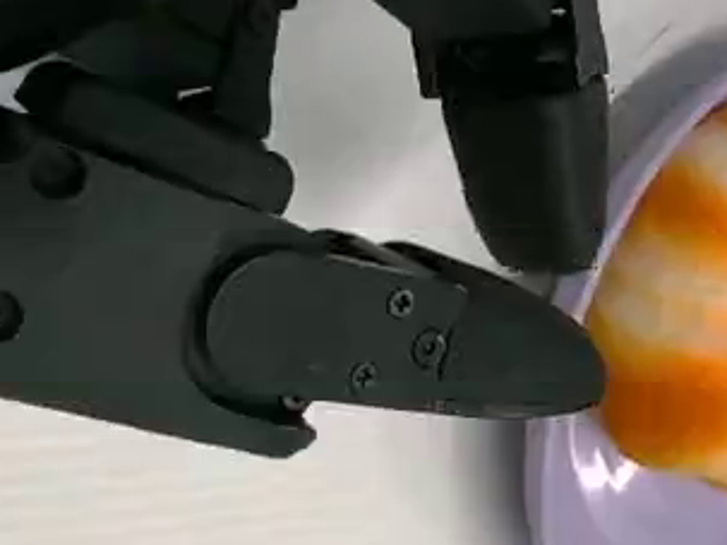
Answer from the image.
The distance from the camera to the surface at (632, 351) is 0.226 metres.
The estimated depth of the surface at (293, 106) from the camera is 0.195 metres.
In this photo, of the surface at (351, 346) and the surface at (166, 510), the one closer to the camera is the surface at (351, 346).
